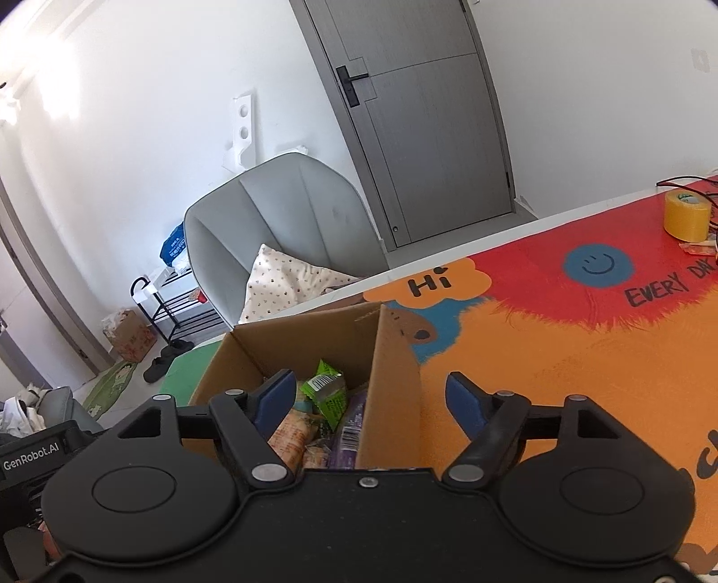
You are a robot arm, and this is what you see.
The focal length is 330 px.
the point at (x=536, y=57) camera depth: 98.3 cm
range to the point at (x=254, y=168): 84.3 cm
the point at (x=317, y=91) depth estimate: 148.6 cm
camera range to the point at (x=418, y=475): 5.7 cm
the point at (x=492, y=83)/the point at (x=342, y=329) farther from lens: the point at (x=492, y=83)
